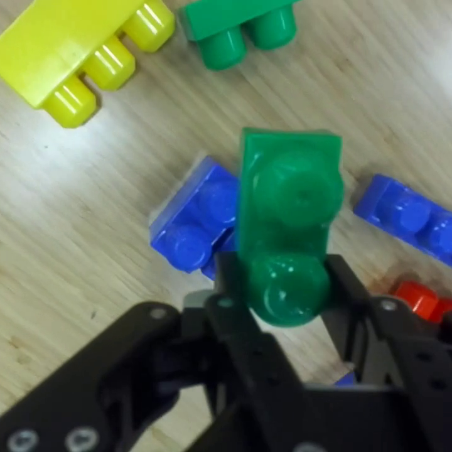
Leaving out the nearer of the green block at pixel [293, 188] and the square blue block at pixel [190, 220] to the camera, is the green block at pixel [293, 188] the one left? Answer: no
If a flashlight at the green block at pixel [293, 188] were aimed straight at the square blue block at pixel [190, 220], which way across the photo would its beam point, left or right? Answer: left
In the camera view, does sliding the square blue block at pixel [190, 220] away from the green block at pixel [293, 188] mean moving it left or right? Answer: left
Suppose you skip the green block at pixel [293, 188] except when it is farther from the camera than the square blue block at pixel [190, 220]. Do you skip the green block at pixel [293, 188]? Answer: yes
